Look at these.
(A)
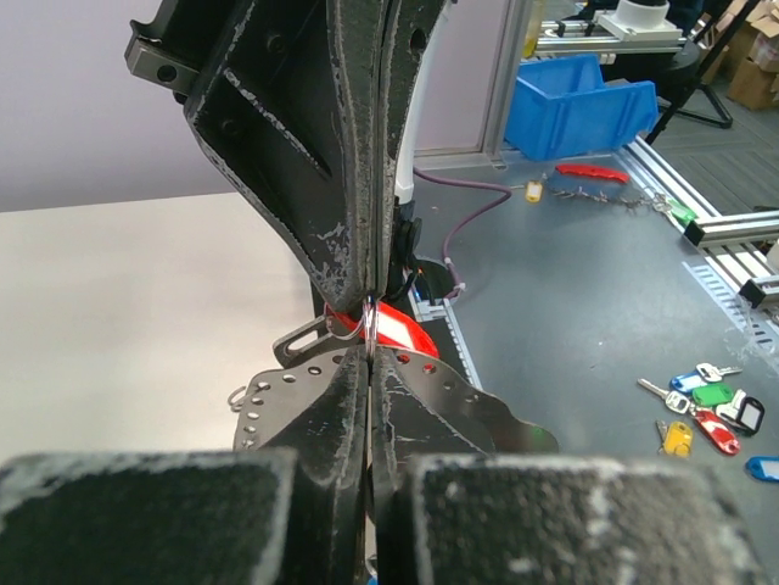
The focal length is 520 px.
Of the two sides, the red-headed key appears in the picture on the right.
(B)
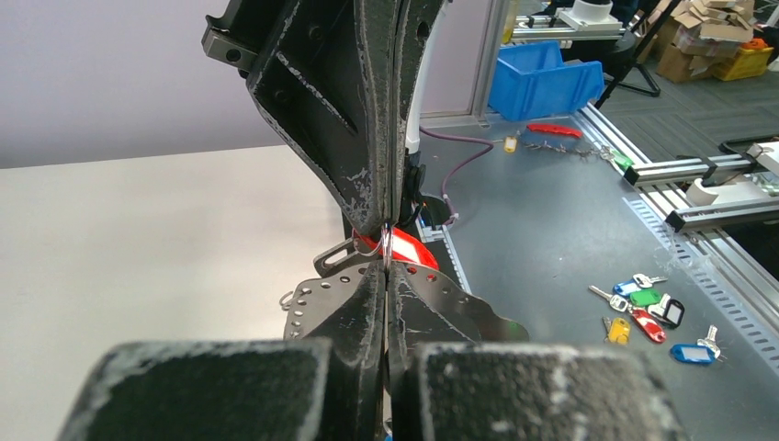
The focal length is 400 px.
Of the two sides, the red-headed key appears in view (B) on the right.
